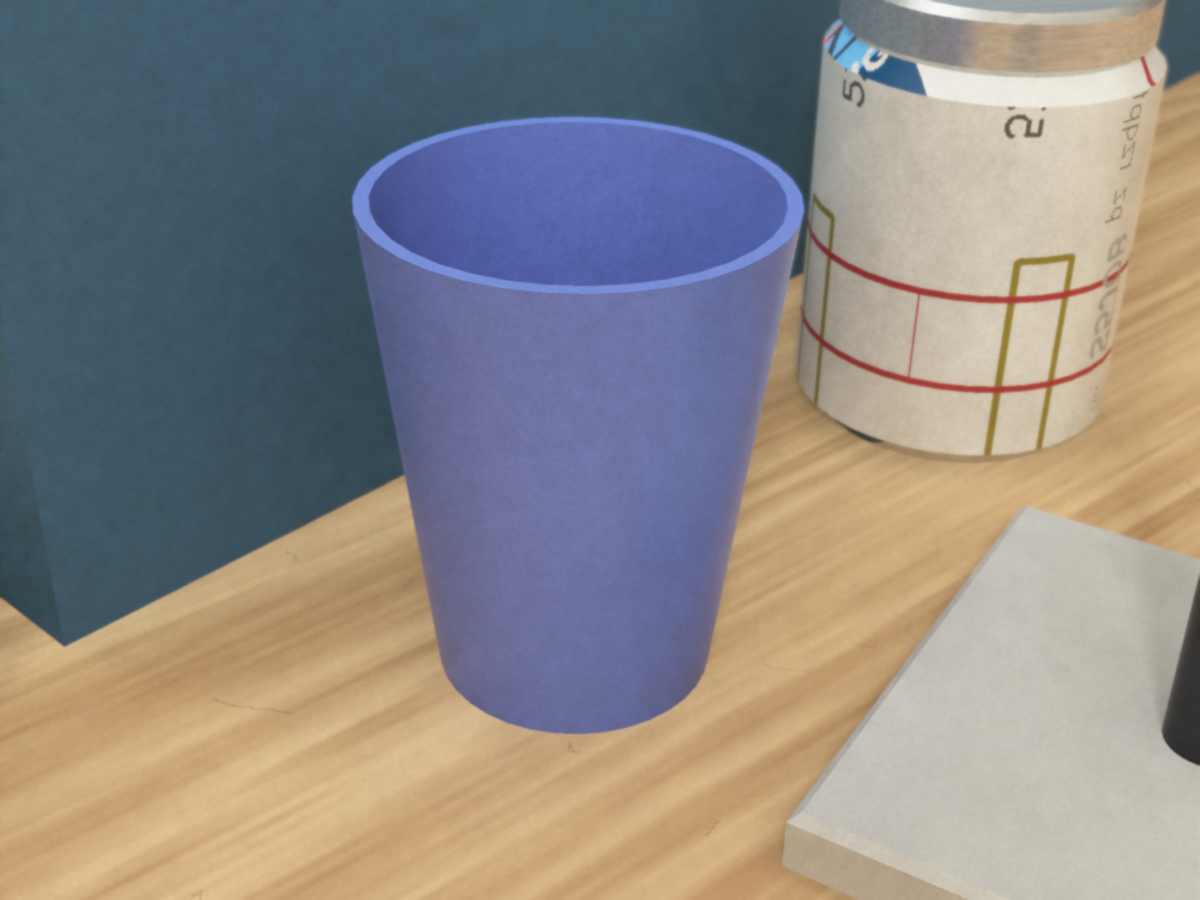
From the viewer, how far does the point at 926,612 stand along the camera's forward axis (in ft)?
1.26

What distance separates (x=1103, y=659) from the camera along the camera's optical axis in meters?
0.35

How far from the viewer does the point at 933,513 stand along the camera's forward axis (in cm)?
41.9

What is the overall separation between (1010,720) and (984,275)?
123 mm

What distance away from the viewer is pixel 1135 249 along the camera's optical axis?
21.97 inches

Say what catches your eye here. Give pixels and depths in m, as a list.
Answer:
- cup [576, 396]: 0.293 m

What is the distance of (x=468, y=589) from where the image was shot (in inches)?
13.03

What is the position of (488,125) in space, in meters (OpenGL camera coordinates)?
(-0.023, 0.067, -0.347)

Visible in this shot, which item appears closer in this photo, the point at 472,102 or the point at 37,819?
the point at 37,819

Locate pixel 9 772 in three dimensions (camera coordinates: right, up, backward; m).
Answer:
(-0.117, -0.064, -0.334)

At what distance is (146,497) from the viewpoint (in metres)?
0.37

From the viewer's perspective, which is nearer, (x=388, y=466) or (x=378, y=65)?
(x=378, y=65)

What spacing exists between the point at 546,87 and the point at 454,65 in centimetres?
3.3

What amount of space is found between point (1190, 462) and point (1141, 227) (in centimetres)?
15.6

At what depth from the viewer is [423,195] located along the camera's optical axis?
1.113 feet

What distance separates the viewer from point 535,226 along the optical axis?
358 mm

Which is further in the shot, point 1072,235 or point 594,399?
point 1072,235

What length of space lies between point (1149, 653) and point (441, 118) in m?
0.20
